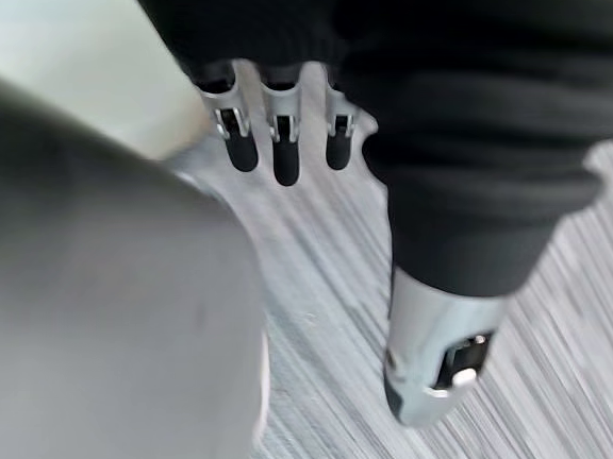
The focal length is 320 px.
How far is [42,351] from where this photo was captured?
12.1cm

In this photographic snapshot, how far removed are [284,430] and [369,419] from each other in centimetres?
16.4

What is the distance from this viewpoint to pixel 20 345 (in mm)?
115

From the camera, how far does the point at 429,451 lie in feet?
2.030

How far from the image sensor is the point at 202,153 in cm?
53.3

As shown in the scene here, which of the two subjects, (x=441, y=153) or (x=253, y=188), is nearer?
(x=441, y=153)

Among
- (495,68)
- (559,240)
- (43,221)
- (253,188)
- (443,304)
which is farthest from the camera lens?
(559,240)

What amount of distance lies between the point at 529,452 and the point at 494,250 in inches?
39.28

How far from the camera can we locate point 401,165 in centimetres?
6.2

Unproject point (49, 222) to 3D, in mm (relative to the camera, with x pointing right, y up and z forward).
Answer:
(-112, 3, 145)

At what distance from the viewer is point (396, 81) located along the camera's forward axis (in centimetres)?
5.7

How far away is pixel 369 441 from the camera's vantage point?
57.0 centimetres

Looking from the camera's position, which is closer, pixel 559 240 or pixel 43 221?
pixel 43 221

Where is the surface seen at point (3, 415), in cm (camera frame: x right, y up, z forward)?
(-9.9, -6.1, 10.6)

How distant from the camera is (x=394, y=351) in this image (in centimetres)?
9.4

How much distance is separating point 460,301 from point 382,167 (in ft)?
0.116

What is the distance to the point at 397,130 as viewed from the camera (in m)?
0.061

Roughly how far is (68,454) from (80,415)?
13 millimetres

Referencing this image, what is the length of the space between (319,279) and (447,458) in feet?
1.525

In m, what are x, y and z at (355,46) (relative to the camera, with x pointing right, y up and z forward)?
(0.010, 0.036, 0.064)

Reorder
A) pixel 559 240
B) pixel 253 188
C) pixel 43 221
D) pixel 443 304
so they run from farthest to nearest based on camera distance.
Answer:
1. pixel 559 240
2. pixel 253 188
3. pixel 43 221
4. pixel 443 304

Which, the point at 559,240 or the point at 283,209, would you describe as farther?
the point at 559,240

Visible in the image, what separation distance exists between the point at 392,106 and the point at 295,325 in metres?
0.525
